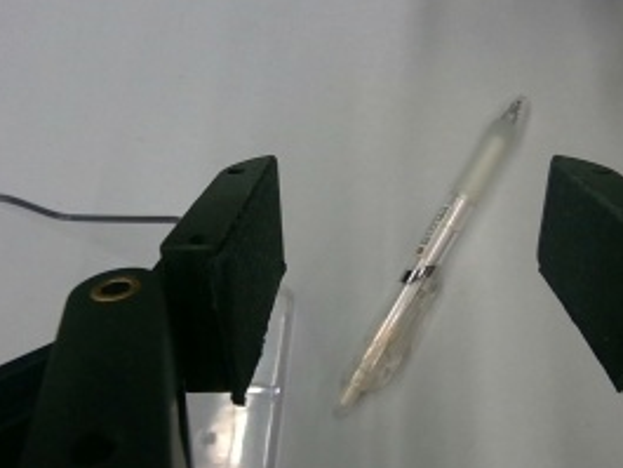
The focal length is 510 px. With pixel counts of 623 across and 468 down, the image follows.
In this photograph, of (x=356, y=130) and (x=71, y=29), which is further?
(x=71, y=29)

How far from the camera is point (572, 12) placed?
8.77 inches

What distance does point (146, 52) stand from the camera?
0.938 feet

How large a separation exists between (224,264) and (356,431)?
0.142 meters

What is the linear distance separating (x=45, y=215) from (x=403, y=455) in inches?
8.10

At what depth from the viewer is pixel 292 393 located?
209mm

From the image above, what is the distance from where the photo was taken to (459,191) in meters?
0.214

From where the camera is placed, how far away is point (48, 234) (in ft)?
0.876

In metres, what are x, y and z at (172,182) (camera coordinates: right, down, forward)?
(-0.066, -0.025, 0.256)

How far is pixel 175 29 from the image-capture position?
286 mm

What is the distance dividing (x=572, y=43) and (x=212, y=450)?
0.235m

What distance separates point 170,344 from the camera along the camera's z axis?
67 mm

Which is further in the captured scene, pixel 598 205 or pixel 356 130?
pixel 356 130

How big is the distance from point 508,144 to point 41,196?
0.231m

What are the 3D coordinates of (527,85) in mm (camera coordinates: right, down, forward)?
(98, -67, 219)

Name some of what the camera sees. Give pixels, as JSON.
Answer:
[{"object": "slim clear-plastic pen", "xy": [440, 252]}]

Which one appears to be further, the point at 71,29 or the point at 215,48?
the point at 71,29

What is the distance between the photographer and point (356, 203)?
22.6cm
